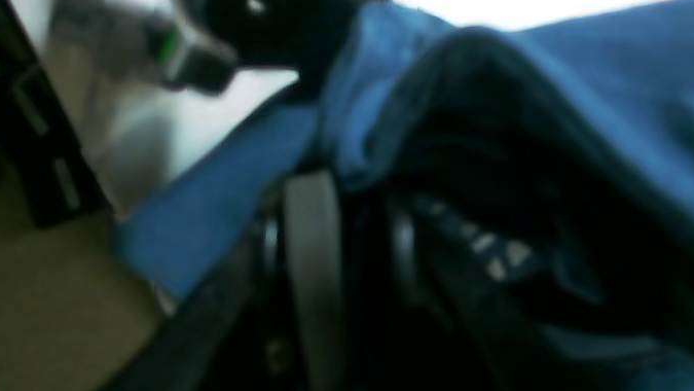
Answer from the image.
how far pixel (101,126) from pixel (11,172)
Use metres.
0.961 metres
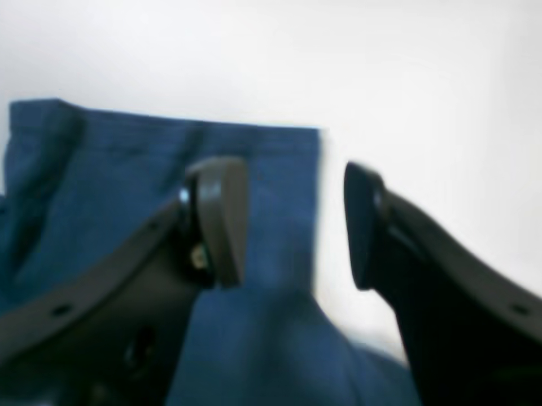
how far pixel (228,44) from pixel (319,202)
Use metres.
0.099 metres
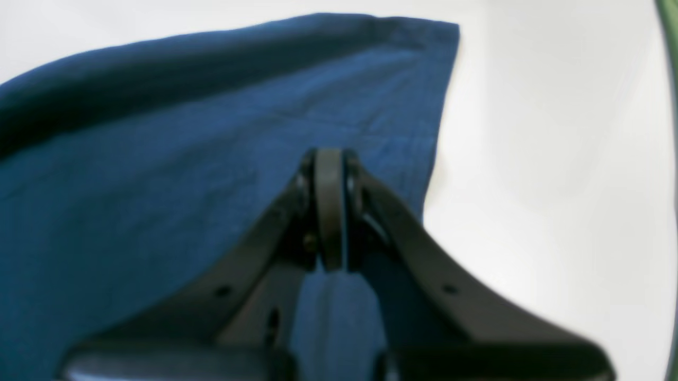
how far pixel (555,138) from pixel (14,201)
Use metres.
0.347 metres
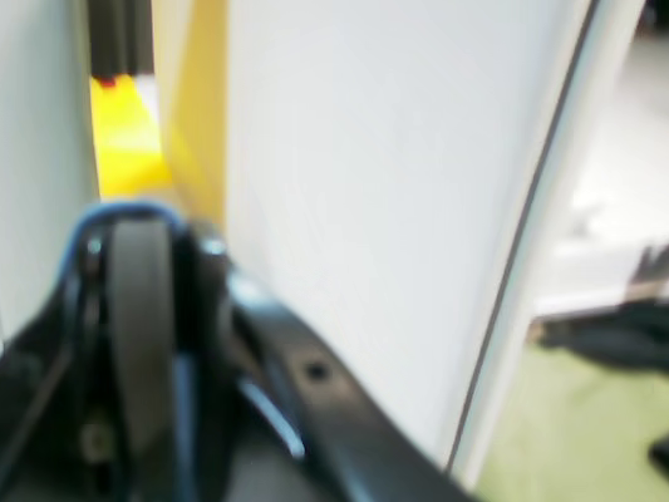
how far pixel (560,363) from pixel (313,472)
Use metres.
0.633 metres
